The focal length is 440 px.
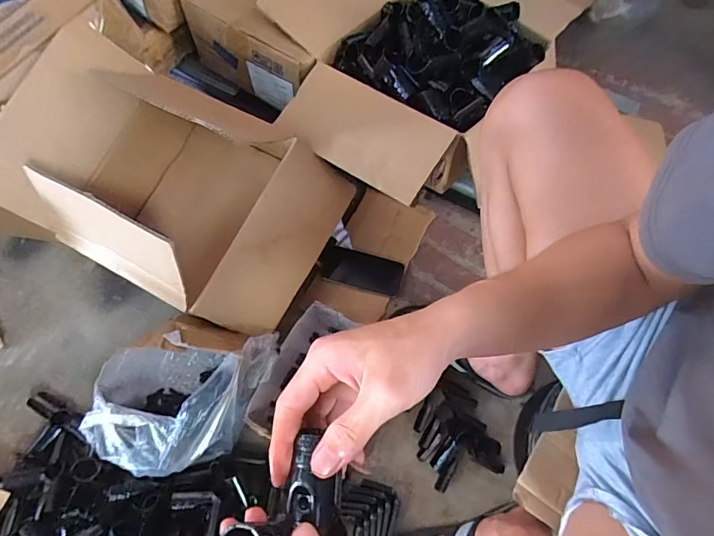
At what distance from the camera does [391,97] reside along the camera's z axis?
71.0cm

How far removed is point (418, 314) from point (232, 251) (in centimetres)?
43.8

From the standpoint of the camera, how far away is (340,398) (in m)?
0.32

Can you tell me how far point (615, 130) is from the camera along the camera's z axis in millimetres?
444

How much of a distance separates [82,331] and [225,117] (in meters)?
0.45

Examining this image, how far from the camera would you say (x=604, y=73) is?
1004mm

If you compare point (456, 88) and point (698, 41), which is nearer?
point (456, 88)

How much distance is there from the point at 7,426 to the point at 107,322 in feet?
0.70

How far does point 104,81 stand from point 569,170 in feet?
2.26

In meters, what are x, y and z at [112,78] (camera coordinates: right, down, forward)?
(-0.382, -0.296, 0.711)

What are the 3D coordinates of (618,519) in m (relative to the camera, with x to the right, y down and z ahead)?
(0.256, 0.247, 0.425)

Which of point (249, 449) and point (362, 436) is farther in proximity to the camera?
point (249, 449)

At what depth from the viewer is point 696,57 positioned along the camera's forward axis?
1066mm

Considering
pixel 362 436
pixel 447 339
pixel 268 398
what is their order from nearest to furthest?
pixel 362 436, pixel 447 339, pixel 268 398

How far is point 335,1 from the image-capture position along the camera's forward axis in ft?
2.90

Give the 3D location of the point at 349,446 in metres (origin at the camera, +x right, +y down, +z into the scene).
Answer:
(-0.004, 0.107, 0.265)

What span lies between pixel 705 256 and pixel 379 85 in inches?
21.25

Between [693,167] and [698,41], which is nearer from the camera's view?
[693,167]

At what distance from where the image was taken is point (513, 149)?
1.538ft

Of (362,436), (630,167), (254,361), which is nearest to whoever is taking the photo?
(362,436)

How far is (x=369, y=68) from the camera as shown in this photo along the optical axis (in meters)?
0.74

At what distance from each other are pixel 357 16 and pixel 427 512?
0.92 metres

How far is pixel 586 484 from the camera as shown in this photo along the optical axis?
48.1 centimetres
